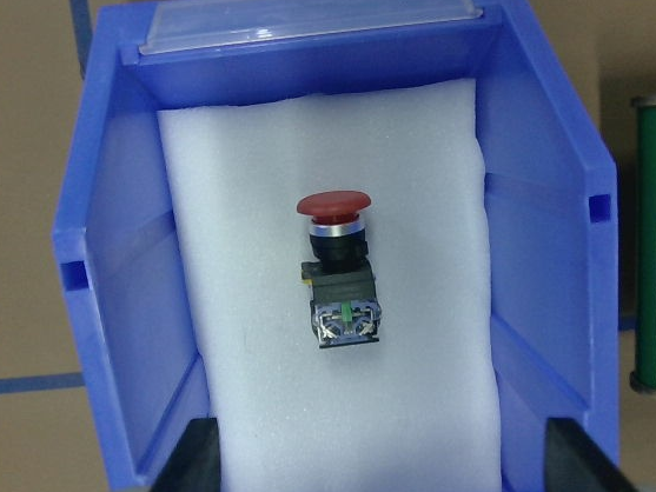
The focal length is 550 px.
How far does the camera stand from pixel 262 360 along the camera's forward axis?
321mm

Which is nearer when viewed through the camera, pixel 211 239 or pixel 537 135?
pixel 537 135

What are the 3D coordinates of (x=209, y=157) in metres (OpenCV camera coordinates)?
(-0.064, -0.048, 0.296)

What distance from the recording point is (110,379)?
0.209 metres

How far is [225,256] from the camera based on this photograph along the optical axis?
308 millimetres

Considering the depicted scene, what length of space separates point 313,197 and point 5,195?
18.2 cm

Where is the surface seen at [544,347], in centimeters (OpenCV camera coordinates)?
(10.1, 4.8, 25.3)

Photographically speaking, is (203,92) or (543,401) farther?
(203,92)

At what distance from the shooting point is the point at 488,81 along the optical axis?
0.910 ft

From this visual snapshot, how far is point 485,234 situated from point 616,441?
0.428 ft

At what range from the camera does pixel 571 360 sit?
0.226 metres

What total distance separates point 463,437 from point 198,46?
0.269 meters

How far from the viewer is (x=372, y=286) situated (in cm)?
28.6

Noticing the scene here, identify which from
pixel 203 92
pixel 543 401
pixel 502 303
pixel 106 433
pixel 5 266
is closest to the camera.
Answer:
pixel 106 433

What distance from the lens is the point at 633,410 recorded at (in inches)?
14.50

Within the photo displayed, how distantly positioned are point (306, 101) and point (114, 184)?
4.43 inches

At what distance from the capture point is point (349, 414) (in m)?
0.330

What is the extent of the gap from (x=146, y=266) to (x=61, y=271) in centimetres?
5.9

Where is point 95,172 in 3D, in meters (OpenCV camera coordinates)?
(-0.089, -0.028, 0.213)

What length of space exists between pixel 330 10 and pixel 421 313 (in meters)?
0.173

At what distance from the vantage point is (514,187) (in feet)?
0.870

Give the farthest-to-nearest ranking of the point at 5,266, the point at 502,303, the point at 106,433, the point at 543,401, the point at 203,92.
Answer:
the point at 5,266, the point at 502,303, the point at 203,92, the point at 543,401, the point at 106,433

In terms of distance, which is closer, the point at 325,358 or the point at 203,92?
the point at 203,92
